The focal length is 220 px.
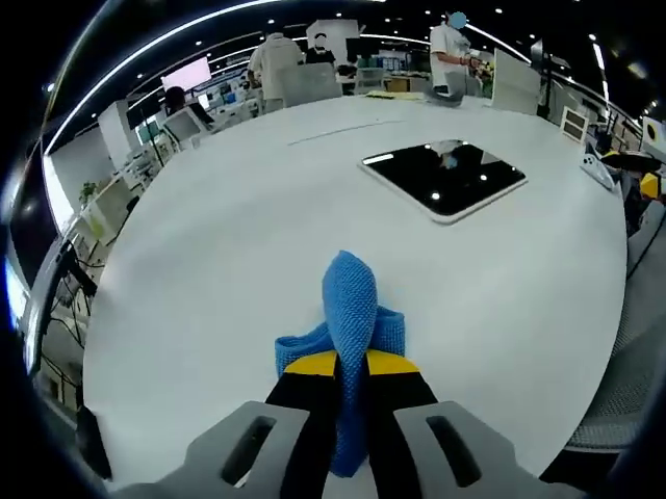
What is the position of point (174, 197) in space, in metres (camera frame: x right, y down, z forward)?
(-0.349, -0.119, 0.339)

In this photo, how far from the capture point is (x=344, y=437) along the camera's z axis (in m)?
0.077

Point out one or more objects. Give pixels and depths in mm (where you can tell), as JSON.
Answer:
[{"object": "white table", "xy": [208, 239], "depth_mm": 222}, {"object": "mirror", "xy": [442, 177]}, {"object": "blue cleaning cloth", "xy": [352, 313], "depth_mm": 108}]

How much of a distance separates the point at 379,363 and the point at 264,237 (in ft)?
0.548

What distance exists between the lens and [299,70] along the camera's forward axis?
3.772 ft

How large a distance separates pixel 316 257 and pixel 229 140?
0.622 meters

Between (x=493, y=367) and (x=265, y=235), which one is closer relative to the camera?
(x=493, y=367)

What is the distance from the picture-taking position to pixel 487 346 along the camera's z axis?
0.375ft

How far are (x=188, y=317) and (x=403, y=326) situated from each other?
17.6cm

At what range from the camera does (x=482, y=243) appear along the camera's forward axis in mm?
174

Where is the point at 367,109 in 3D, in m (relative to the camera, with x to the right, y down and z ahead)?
(0.071, -0.455, 0.578)

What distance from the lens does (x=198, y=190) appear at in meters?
0.327

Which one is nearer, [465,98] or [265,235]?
[265,235]

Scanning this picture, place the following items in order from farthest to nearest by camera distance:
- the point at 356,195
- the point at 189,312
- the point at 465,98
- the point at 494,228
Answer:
the point at 465,98
the point at 356,195
the point at 494,228
the point at 189,312

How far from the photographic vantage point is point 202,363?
0.125 metres

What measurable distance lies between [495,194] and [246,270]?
288mm

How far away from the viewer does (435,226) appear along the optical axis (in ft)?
0.639

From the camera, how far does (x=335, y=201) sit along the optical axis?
0.236 metres
